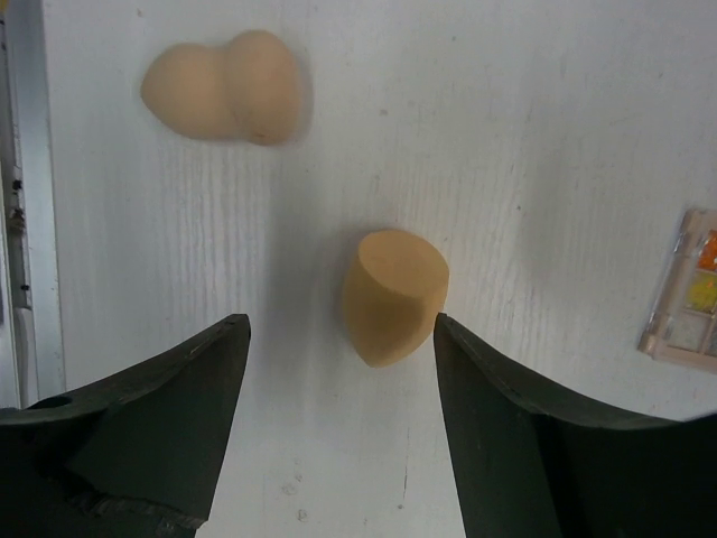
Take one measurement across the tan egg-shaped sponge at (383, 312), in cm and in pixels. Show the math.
Real size ≈ 5.4 cm
Endpoints: (363, 361), (417, 235)
Size in pixels = sqrt((417 - 363)^2 + (361 - 235)^2) = 137 px
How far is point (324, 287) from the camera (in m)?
0.19
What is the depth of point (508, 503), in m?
0.07
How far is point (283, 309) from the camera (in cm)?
19.2
